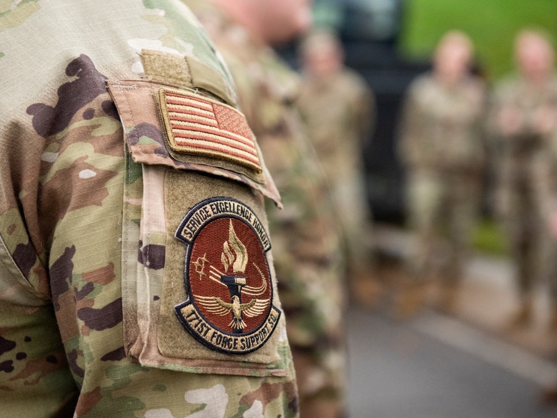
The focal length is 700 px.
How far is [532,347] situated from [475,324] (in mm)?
633

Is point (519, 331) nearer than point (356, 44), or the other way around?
point (519, 331)

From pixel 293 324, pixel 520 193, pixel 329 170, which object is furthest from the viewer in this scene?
pixel 329 170

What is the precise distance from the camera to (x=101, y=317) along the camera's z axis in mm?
712

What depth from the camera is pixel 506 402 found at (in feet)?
12.4

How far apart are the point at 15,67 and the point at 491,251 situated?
22.5 feet

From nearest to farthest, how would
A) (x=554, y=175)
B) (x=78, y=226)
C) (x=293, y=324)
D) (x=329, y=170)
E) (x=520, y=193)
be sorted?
(x=78, y=226) < (x=293, y=324) < (x=554, y=175) < (x=520, y=193) < (x=329, y=170)

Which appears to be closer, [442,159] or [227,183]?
[227,183]

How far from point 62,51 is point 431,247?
5.41 metres

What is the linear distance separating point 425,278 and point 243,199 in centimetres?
522

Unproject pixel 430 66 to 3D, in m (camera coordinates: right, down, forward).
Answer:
(1.64, -1.54, 7.54)

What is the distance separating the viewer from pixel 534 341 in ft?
15.3

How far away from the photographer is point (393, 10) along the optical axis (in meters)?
7.27

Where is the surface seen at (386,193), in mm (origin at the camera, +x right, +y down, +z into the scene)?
(1257, -183, 8144)

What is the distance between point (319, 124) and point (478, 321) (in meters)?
2.33

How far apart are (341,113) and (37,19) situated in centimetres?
579

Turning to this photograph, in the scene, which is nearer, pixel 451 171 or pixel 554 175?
pixel 554 175

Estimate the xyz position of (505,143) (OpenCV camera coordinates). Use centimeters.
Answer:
(173, -50, 533)

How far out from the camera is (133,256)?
72cm

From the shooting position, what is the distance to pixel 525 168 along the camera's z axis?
17.0 ft

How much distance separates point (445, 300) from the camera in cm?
570

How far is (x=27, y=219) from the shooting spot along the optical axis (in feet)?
2.44

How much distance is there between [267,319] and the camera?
30.3 inches
